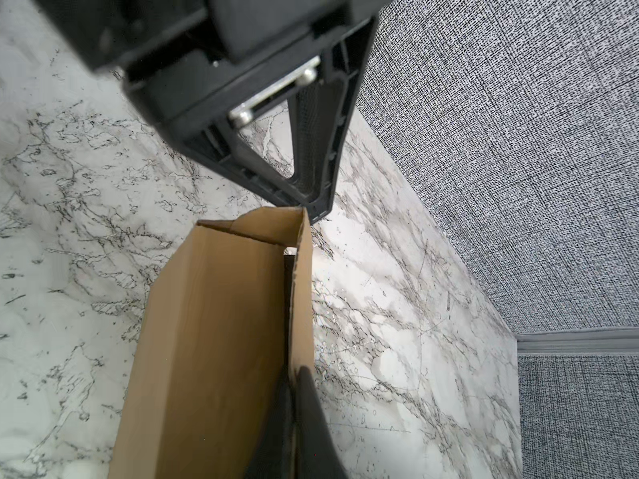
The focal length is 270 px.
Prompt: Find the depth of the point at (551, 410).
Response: 66.1 cm

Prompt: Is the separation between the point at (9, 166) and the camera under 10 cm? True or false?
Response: false

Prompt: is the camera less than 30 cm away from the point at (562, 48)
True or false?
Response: false

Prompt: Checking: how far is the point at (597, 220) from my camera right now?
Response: 56.5 cm

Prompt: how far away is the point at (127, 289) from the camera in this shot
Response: 21.4 cm

